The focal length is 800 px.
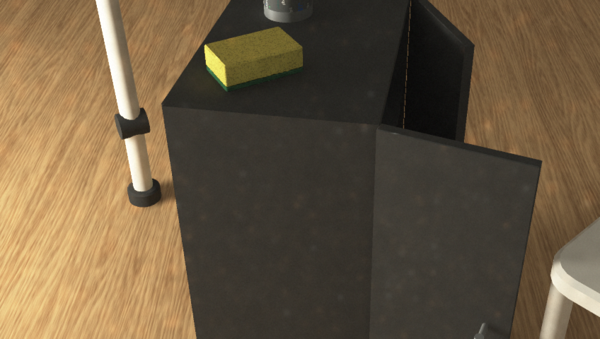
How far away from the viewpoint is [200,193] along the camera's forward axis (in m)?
0.99

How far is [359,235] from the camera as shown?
0.98m

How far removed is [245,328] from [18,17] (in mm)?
1785

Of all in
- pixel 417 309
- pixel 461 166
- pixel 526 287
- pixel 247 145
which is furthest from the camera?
pixel 526 287

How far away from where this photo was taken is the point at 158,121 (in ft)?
6.59

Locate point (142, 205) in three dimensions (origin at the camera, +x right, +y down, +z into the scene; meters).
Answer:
(-0.338, 0.078, 1.718)

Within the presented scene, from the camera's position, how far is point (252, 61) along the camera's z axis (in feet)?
3.09

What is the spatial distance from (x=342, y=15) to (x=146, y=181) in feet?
2.44

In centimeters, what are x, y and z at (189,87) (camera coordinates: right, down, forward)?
(-13.3, -9.8, 96.0)

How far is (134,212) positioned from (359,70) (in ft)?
2.86

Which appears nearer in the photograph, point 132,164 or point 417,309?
point 417,309

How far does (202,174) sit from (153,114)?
3.613 feet

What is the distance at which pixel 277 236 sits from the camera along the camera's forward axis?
3.303ft

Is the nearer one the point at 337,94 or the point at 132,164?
the point at 337,94

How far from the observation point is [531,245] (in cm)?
159.2

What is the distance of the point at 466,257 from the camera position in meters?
0.92

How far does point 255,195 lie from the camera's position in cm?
97.6

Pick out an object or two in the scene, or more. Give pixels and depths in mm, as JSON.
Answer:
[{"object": "sponge", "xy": [253, 58], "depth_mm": 943}]
